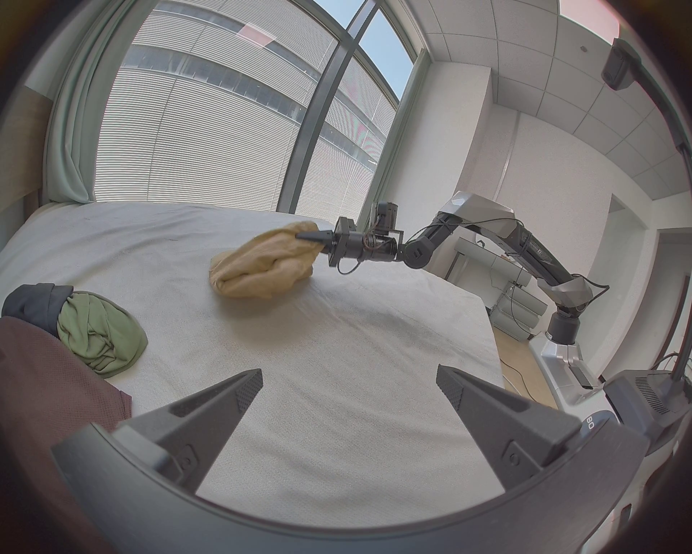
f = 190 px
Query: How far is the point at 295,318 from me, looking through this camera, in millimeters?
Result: About 322 millimeters.
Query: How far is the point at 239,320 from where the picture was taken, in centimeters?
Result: About 26.4 centimeters.
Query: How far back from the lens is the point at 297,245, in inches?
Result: About 13.1 inches.
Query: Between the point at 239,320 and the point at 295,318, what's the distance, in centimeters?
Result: About 9.5 centimeters.
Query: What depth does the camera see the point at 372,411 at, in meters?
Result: About 0.207 meters.
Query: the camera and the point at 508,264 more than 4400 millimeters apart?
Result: No.
